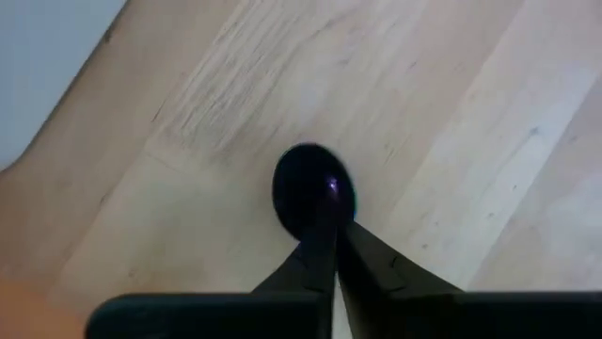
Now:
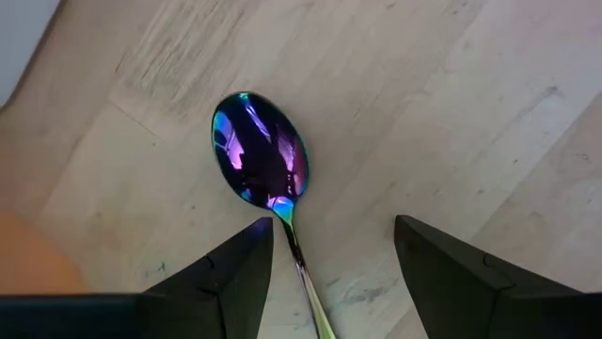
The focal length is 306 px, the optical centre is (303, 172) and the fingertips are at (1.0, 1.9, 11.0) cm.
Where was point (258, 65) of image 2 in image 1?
[303, 112]
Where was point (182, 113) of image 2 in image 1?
[226, 159]
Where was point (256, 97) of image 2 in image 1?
[315, 147]
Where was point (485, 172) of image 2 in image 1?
[493, 198]
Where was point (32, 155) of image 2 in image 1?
[49, 212]
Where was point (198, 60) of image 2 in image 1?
[243, 108]
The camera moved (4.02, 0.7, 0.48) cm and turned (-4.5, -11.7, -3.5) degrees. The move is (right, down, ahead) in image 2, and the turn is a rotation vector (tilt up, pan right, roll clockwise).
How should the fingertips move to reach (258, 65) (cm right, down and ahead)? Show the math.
Same point in image 1: (303, 112)
Lens distortion: small
Without the rotation = (303, 112) rotated by (4.5, 11.7, 3.5) degrees = (372, 87)
Parallax in x = 372 - 258 = 114 px
Pixels from centre = 372 - 303 = 69 px
Depth = (focal length * move right - pixels from centre * move ahead) / parallax = (306 * 4.02 - 69 * 0.48) / 114 = (1230.12 - 33.12) / 114 = 1197 / 114 = 10.5 cm
Right of the camera = (x - centre x) * depth / focal length = (258 - 303) * 10.5 / 306 = -1.5 cm
Down from the camera = (y - centre y) * depth / focal length = (65 - 172) * 10.5 / 306 = -3.7 cm
Offset = (right, down, depth) - fingertips = (-1.5, -3.7, 10.5) - (1.0, 1.9, 11.0) = (-2.5, -5.6, -0.5) cm
Between the fingers? no
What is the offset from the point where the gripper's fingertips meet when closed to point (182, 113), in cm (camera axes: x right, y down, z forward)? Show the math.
Same point in image 1: (226, 159)
Lens distortion: small
Without the rotation = (226, 159) rotated by (4.5, 11.7, 3.5) degrees = (291, 133)
Parallax in x = 291 - 182 = 109 px
Pixels from centre = 291 - 303 = -12 px
Depth = (focal length * move right - pixels from centre * move ahead) / parallax = (306 * 4.02 - (-12) * 0.48) / 109 = (1230.12 - (-5.76)) / 109 = 1235.88 / 109 = 11.3 cm
Right of the camera = (x - centre x) * depth / focal length = (182 - 303) * 11.3 / 306 = -4.5 cm
Down from the camera = (y - centre y) * depth / focal length = (113 - 172) * 11.3 / 306 = -2.2 cm
Offset = (right, down, depth) - fingertips = (-4.5, -2.2, 11.3) - (1.0, 1.9, 11.0) = (-5.5, -4.1, 0.3) cm
Between the fingers? no
